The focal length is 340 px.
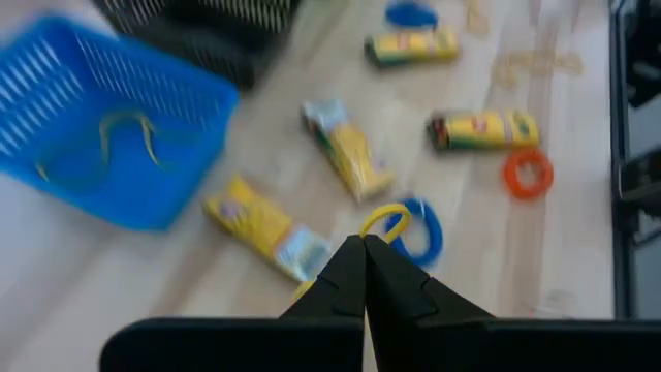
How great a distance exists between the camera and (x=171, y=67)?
230 millimetres

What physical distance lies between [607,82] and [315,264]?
42.2cm

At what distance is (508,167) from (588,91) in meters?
0.182

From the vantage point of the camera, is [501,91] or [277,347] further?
[501,91]

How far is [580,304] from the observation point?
26.3 cm

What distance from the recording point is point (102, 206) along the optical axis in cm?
18.0

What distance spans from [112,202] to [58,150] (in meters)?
0.061

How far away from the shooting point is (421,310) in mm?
60

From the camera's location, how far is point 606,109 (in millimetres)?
374

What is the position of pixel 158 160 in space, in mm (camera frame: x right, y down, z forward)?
(-135, -22, 257)

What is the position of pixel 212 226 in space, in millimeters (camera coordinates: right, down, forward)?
(-88, 27, 243)

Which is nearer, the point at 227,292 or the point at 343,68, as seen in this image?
the point at 227,292

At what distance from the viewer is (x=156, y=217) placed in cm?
18.7

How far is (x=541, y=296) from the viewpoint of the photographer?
0.261 m

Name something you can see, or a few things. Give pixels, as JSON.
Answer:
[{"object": "rubber band", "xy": [145, 128]}, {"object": "yellow band", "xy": [384, 219]}]

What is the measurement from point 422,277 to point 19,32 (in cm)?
30.1

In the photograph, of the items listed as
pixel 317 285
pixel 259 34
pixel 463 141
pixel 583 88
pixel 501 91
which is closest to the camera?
pixel 317 285

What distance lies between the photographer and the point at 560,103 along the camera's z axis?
0.364 meters
